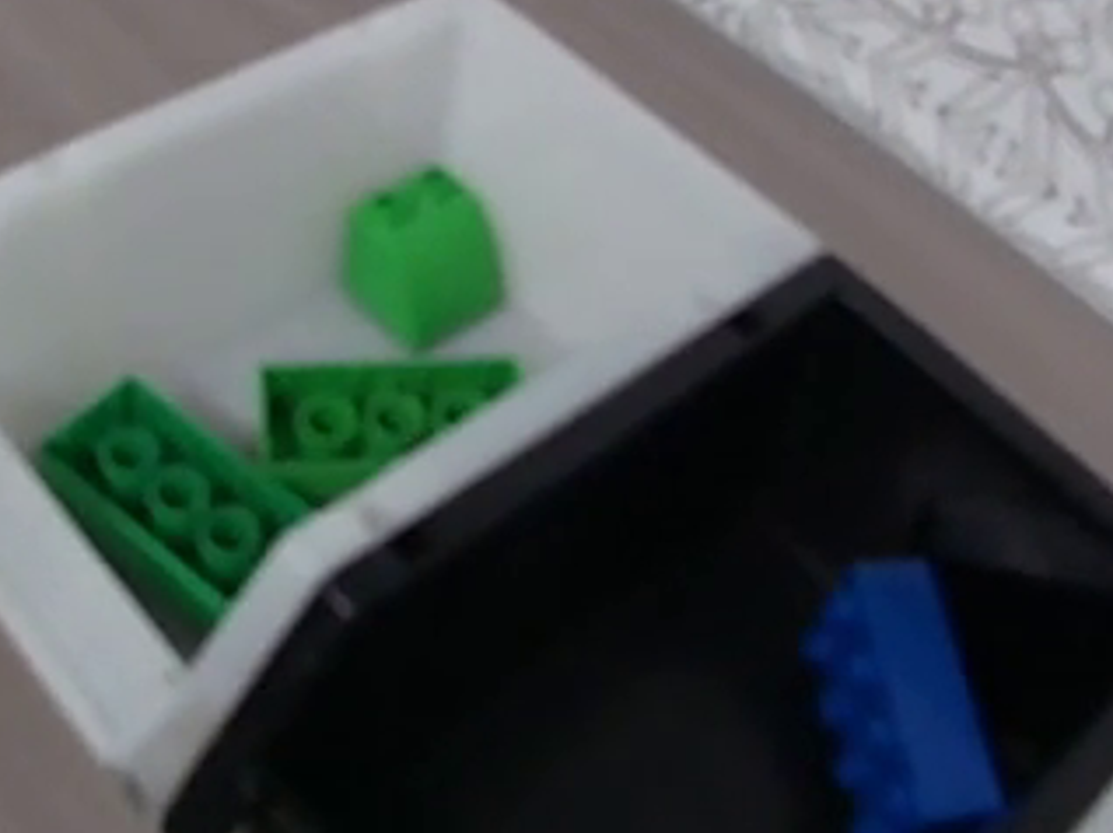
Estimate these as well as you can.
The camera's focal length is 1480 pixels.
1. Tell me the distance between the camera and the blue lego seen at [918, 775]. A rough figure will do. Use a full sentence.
From where the picture was taken, the blue lego seen at [918, 775] is about 29 cm away.
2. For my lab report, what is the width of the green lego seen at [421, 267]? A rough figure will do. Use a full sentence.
A grasp on the green lego seen at [421, 267] requires a jaw opening of about 4 cm.
